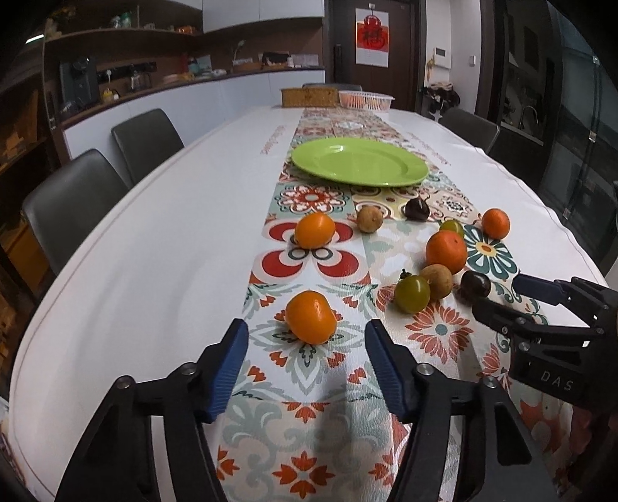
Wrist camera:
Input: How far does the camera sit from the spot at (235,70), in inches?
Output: roughly 60.8 inches
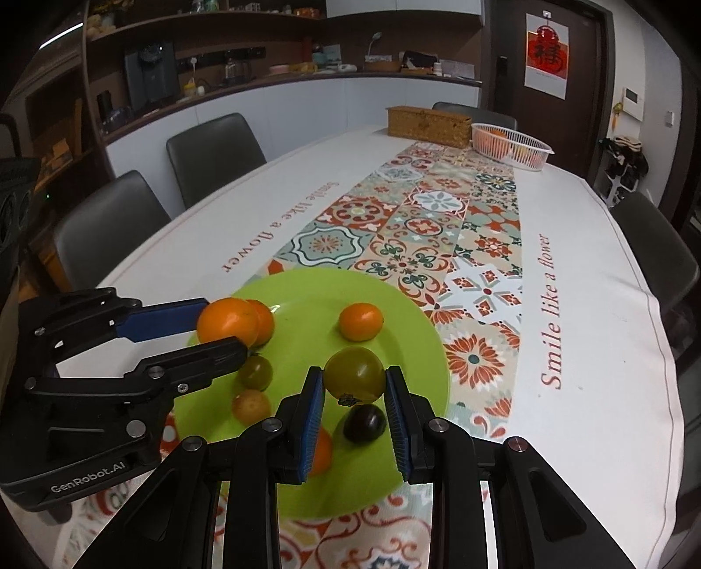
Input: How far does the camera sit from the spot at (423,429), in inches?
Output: roughly 3.1 inches
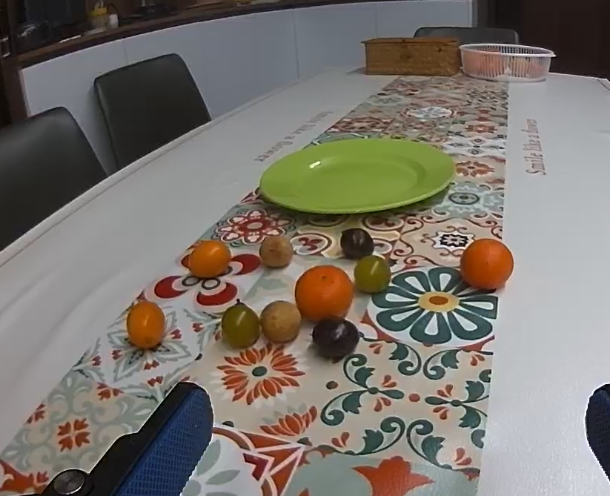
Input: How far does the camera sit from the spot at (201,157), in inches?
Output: roughly 28.0 inches
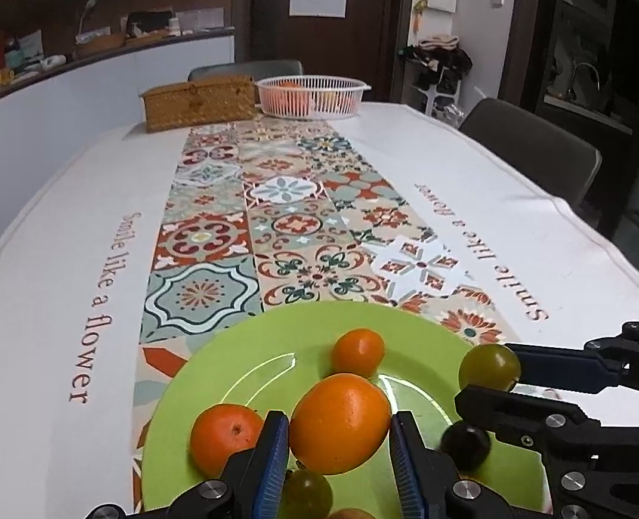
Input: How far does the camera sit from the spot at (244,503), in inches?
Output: roughly 2.6 inches
